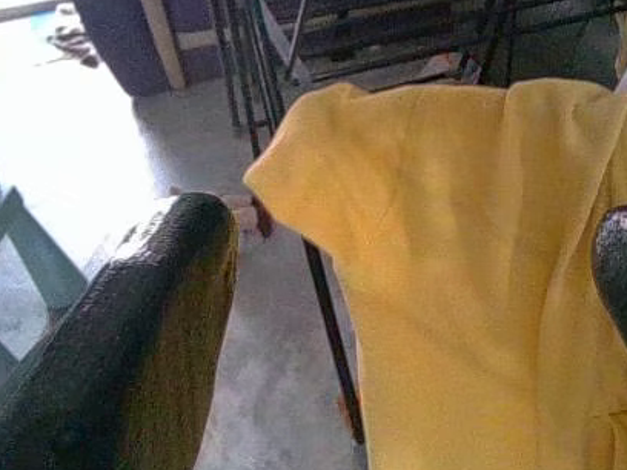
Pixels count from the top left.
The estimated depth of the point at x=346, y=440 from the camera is 0.962 metres.
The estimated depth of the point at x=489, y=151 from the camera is 0.221 metres.
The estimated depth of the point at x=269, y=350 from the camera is 1.104 metres.
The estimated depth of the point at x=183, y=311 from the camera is 0.078 metres.
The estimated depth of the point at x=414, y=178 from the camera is 0.235 metres.
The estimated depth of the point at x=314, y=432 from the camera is 0.979 metres.
